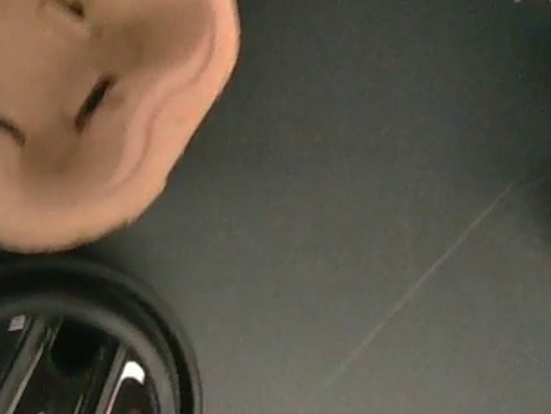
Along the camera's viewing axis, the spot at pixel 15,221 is 18.9 cm out.
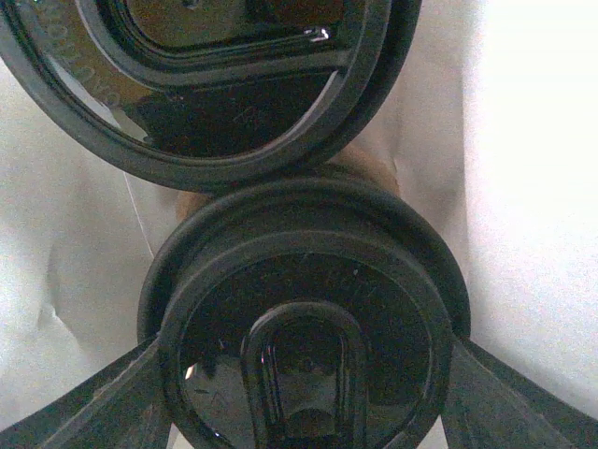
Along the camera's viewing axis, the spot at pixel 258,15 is 8.2 cm out.
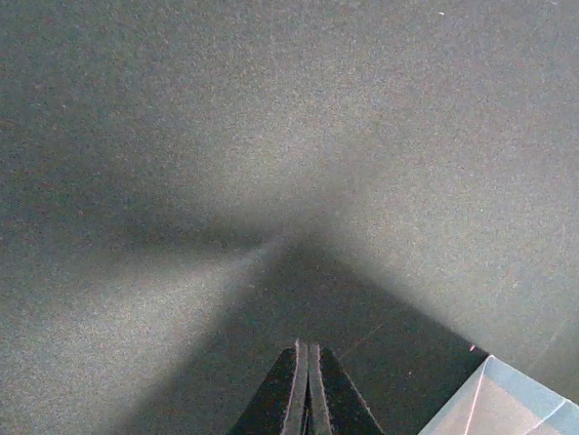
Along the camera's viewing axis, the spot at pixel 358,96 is 11.4 cm out.
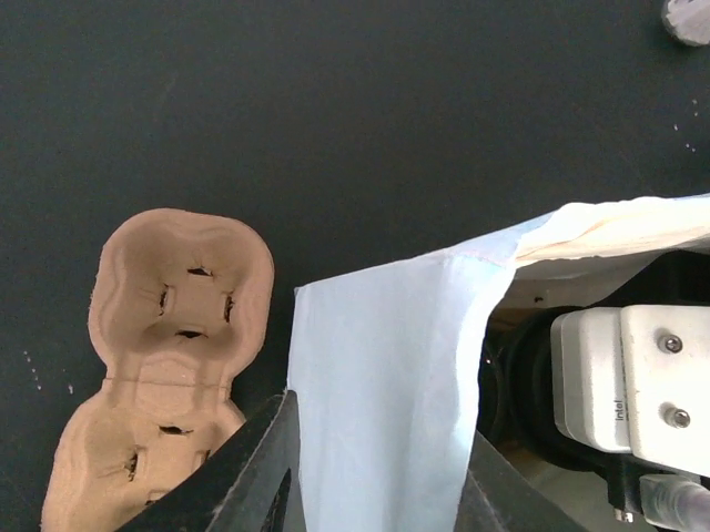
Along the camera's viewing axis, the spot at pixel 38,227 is 31.9 cm out.
